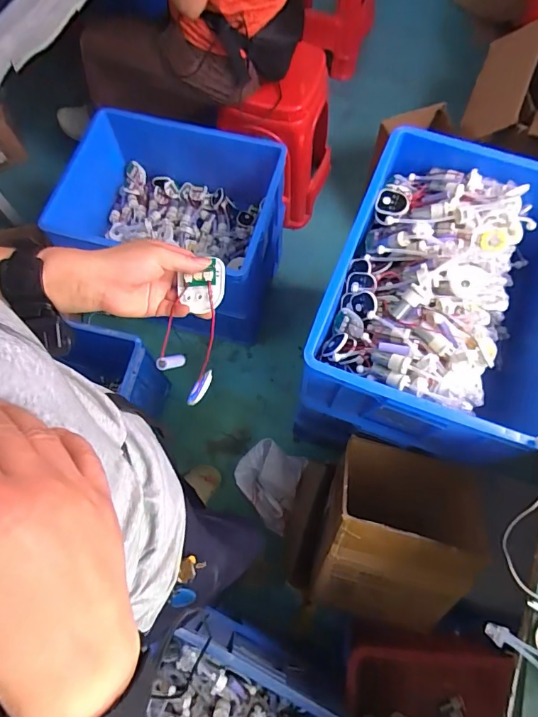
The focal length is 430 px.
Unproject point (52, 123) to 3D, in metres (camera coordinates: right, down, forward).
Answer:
(-0.874, -0.945, 1.789)

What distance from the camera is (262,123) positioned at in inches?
54.54

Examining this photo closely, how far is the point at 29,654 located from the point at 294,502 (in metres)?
1.182

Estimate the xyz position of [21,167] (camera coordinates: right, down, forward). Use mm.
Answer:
(-1048, -804, 1870)

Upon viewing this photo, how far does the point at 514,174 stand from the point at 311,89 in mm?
777

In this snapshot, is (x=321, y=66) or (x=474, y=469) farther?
(x=321, y=66)

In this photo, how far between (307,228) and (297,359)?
2.529 ft

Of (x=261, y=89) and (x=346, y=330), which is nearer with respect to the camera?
(x=346, y=330)

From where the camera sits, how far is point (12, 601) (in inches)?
5.78

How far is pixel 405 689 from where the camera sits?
108.3cm

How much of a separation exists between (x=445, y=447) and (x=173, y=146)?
1.138 m

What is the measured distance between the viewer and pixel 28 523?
0.161 m

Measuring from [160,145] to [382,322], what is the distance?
979 millimetres

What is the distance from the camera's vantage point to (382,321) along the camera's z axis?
0.762 m

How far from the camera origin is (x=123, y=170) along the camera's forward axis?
4.716 feet

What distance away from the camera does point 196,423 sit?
1444 mm

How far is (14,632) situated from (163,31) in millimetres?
1505

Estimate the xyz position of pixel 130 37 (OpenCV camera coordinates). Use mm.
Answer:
(-411, -946, 1328)

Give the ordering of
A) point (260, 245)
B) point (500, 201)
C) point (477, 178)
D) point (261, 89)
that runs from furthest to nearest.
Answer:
point (261, 89), point (260, 245), point (477, 178), point (500, 201)

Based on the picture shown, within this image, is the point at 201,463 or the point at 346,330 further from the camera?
the point at 201,463

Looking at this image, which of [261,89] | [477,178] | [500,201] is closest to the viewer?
[500,201]

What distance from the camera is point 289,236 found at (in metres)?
2.036

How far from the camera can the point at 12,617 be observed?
0.477ft
